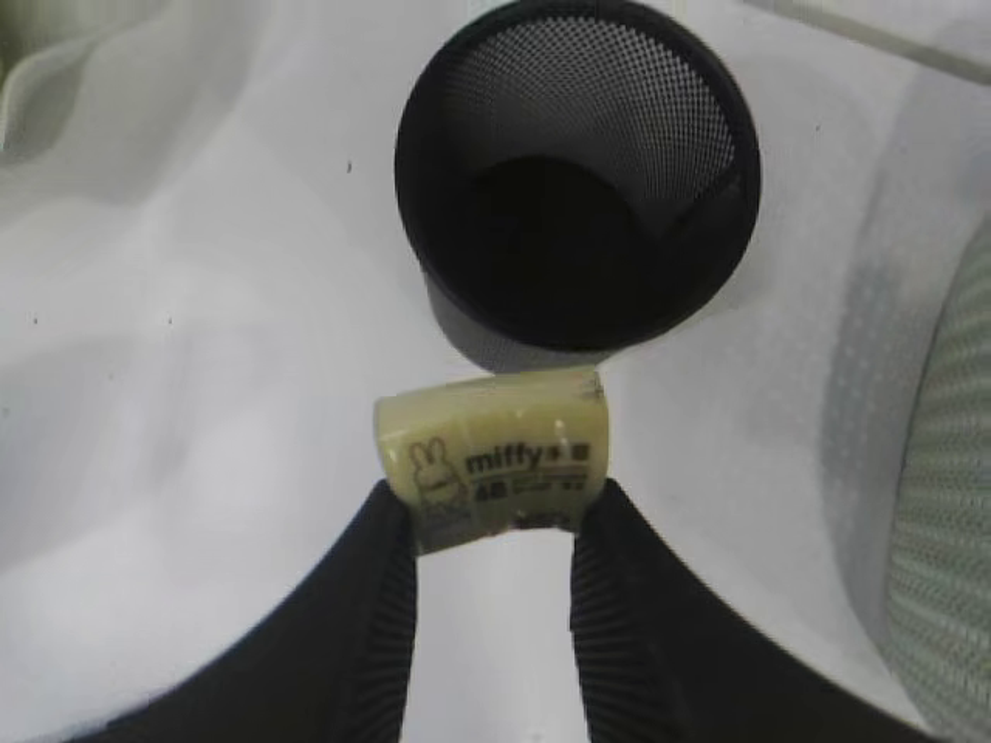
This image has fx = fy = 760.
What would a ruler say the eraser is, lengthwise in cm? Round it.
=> around 3 cm
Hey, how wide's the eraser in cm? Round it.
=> around 2 cm
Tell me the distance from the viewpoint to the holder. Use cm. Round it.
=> around 27 cm
